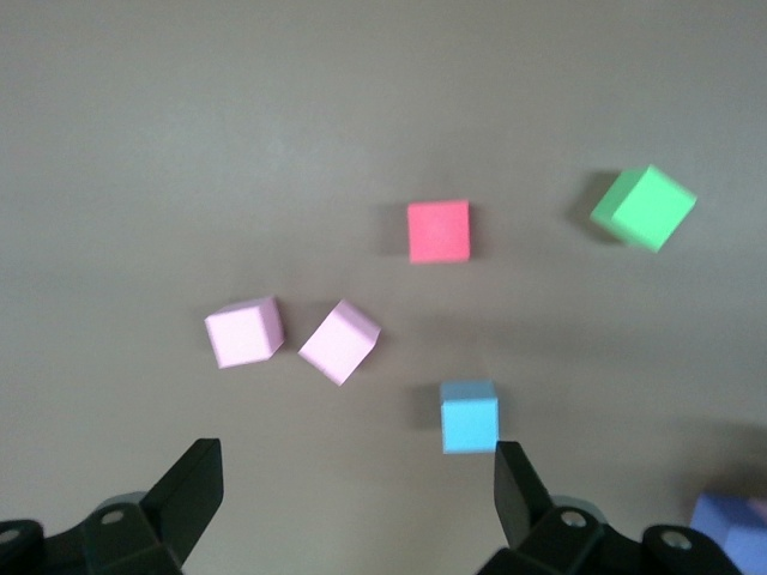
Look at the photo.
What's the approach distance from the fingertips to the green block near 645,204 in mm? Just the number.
310
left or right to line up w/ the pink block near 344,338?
left
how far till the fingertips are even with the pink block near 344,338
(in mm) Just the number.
345
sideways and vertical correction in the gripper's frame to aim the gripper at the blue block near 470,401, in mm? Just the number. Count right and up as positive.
[102, -90]
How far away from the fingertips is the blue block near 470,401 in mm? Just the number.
372
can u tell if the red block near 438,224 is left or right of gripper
right
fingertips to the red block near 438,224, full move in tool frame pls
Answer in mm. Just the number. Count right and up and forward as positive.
[62, 104, 328]
